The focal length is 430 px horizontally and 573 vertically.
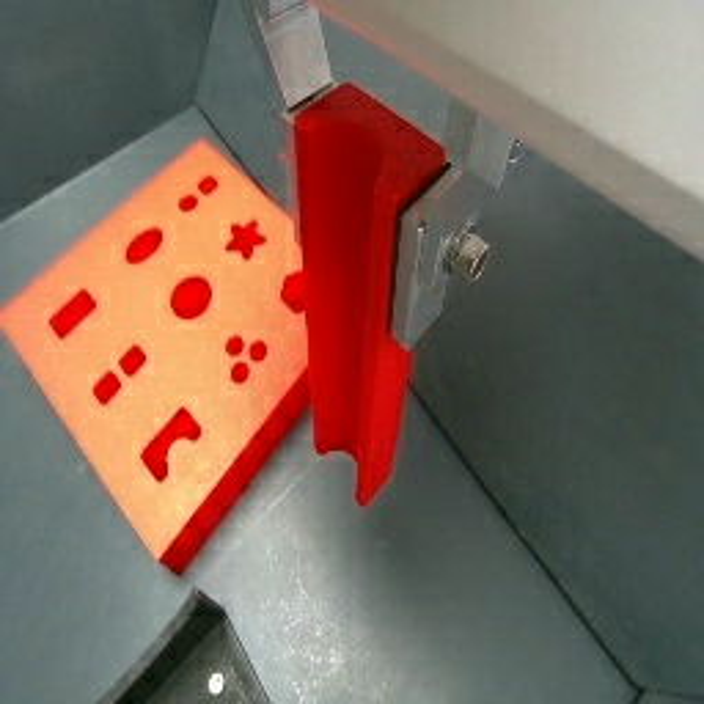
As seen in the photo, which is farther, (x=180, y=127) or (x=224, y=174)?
(x=180, y=127)

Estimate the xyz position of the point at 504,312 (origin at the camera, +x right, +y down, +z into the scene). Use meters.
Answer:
(0.127, -0.024, 0.339)

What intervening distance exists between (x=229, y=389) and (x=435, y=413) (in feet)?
0.580

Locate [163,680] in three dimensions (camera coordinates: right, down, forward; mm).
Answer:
(-125, 171, 294)

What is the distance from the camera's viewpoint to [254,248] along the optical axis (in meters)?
0.397

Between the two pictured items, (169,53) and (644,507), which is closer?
(644,507)

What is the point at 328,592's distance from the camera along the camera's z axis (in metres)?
0.330

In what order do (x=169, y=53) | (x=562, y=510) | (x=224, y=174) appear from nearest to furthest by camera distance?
(x=562, y=510) < (x=224, y=174) < (x=169, y=53)

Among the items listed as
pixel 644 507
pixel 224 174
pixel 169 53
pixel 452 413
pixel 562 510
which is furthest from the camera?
pixel 169 53

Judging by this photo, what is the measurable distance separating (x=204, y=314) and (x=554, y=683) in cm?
34.5

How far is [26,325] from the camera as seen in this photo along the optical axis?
1.184ft

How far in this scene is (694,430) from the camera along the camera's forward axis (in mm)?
273

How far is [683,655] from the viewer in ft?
0.928

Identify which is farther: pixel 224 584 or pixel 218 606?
pixel 224 584

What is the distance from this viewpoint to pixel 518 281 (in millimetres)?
332

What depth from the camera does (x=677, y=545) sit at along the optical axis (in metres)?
0.281

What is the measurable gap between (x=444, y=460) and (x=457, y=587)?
78mm

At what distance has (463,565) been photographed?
0.339 metres

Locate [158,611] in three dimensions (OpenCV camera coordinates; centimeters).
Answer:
(-14.1, 14.8, 32.3)

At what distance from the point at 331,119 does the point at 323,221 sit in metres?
0.027

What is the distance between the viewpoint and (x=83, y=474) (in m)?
0.363

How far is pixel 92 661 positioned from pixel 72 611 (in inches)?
1.30

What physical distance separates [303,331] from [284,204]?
15.4 centimetres
